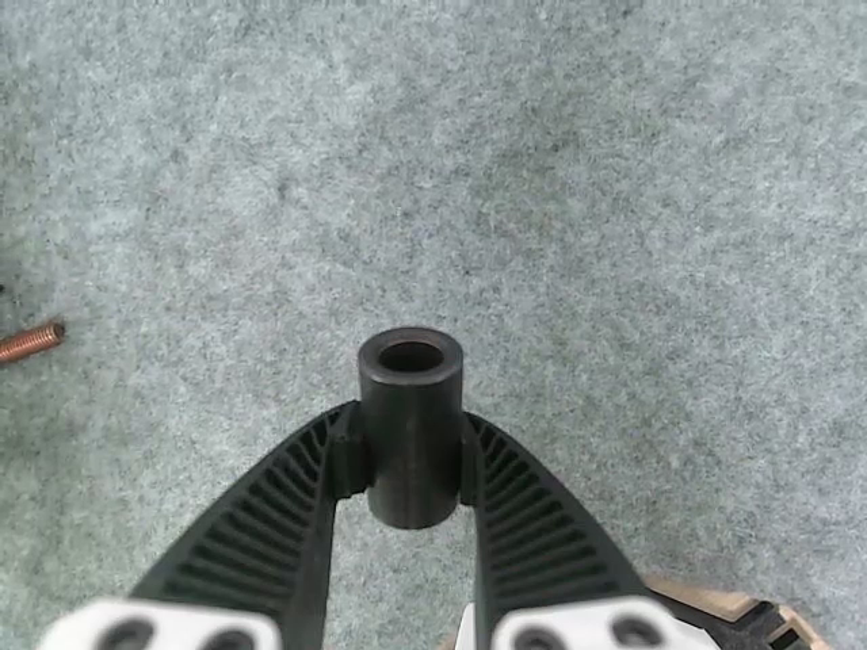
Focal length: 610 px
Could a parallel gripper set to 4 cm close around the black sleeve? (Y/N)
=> Y.
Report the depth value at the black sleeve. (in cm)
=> 11.1
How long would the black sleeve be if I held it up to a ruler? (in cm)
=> 4.3
